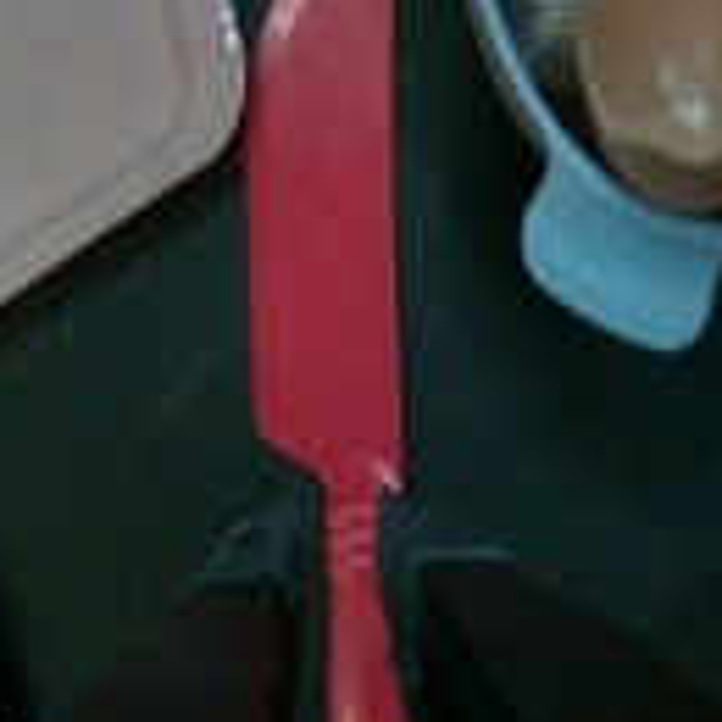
### From the camera's point of view, which is nearer: the slim red plastic toy knife @ column 324, row 347 or pixel column 697, row 19?
Pixel column 697, row 19.

### Identify the one closer to the camera: pixel column 552, row 719 or pixel column 36, row 647.
Pixel column 552, row 719.

### From the slim red plastic toy knife @ column 324, row 347, how far is pixel column 697, row 19?
0.107 metres.

### how far away is pixel column 602, row 47 from the camera in this shot
0.198 metres.

### Estimate depth: pixel column 374, row 313.
0.240 metres.

### Looking at this photo, what's the depth of pixel column 230, row 469?
0.240 metres.

### how far pixel column 374, row 313 from pixel column 224, row 158
0.052 metres.

